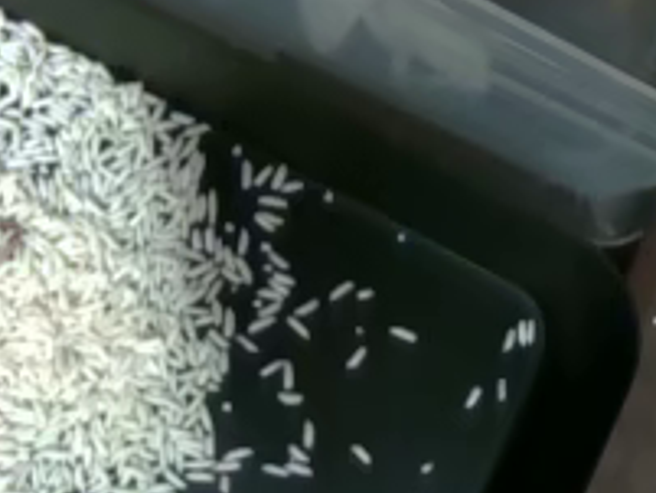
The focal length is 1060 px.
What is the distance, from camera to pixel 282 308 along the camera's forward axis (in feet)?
0.908

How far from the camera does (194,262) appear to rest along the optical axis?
0.902 ft

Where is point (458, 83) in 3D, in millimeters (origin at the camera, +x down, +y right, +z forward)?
(-35, 28, 225)

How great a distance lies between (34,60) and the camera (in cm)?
27.4

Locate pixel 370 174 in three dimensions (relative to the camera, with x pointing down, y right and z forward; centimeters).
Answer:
(-1.8, 1.2, 27.9)

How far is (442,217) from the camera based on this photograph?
0.282 metres

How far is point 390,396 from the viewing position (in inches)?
10.97

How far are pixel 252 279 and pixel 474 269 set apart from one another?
0.057m

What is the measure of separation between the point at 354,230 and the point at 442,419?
0.178 ft

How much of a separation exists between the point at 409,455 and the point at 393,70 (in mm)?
101

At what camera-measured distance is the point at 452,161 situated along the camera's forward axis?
0.903 feet

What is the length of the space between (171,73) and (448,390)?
4.14 inches

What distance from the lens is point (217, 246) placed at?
10.87 inches

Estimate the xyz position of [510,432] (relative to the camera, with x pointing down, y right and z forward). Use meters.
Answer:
(0.050, 0.049, 0.281)

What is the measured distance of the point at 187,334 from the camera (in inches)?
10.74

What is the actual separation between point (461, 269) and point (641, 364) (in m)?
0.058

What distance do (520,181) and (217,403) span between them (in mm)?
94

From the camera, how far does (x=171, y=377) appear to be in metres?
0.271
